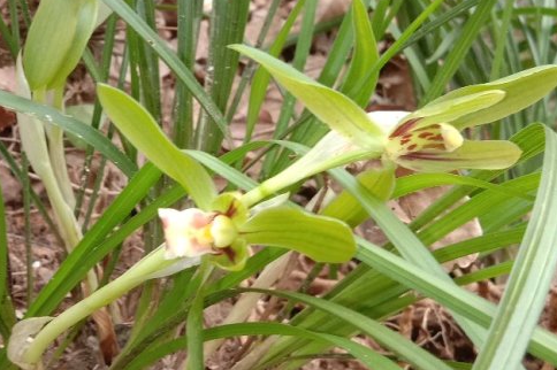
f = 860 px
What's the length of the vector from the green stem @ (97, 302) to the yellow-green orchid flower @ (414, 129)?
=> approx. 8 centimeters
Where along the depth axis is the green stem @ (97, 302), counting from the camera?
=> approx. 19 centimeters
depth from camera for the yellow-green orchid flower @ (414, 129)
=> approx. 17 centimeters
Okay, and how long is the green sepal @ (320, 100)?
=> approx. 3 centimeters
